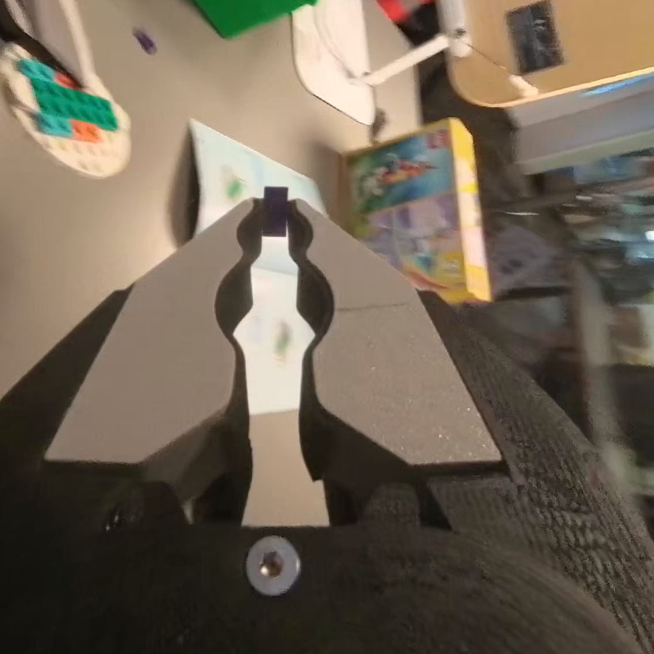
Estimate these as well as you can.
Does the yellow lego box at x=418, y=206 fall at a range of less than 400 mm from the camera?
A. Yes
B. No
B.

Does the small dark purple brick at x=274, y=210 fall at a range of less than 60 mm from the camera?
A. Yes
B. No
B.

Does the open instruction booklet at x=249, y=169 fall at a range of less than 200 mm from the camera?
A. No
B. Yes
A.

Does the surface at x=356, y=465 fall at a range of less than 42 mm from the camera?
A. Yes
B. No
B.

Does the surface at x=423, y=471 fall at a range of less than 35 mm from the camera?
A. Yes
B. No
B.

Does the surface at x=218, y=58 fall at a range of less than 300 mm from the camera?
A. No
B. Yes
A.

